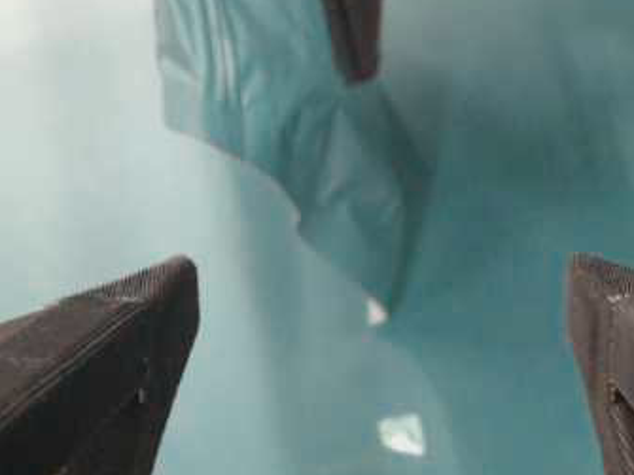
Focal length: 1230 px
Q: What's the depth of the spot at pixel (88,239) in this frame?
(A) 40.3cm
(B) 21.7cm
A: A
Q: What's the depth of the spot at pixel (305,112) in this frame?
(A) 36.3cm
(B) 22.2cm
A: B
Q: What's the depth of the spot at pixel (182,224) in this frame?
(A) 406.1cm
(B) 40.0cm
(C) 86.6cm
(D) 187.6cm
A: B
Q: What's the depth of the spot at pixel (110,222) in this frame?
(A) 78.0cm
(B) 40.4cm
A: B
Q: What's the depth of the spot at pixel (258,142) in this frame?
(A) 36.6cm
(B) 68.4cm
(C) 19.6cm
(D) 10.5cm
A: C
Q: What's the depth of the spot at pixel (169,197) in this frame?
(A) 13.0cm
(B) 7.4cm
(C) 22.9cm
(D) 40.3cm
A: D
